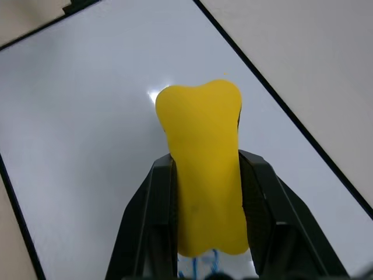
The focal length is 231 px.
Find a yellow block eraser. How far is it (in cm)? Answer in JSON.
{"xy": [204, 175], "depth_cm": 8.5}
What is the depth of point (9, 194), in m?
0.165
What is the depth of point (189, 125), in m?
0.091
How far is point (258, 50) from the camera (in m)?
0.204
